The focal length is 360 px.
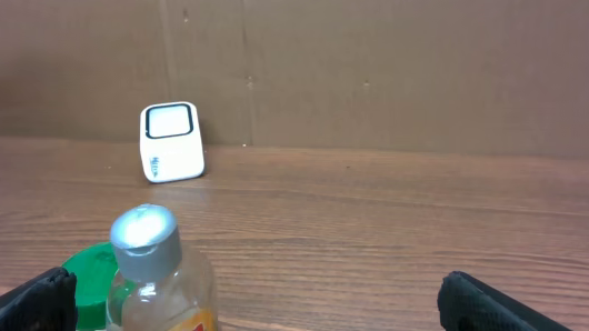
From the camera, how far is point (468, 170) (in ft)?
1.813

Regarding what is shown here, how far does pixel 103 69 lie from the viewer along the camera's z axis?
637 millimetres

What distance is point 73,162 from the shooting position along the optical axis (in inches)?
23.67

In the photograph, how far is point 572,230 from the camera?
422mm

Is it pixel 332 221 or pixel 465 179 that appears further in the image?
pixel 465 179

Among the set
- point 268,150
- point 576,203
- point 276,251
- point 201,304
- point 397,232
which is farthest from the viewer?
point 268,150

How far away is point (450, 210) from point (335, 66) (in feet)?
0.898

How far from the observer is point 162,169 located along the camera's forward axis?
1.713ft

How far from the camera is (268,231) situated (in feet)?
1.392

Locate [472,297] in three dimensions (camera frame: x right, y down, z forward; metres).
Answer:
(0.040, 0.030, 0.085)

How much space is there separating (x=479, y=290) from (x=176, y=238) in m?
0.131

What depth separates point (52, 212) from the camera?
461 millimetres

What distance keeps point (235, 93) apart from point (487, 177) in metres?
0.413

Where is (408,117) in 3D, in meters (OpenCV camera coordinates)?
(0.182, -0.078, 0.592)

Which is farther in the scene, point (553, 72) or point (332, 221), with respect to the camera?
point (553, 72)

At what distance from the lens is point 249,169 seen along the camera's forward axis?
56.8cm

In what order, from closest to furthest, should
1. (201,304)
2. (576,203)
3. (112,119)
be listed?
1. (201,304)
2. (576,203)
3. (112,119)

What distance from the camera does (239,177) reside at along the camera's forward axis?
0.545m

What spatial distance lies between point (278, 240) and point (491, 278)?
0.213 meters

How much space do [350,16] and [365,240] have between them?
0.332 meters

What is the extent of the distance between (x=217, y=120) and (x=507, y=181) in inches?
18.35

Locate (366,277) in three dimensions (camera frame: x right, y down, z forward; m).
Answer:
(0.069, 0.108, 0.358)
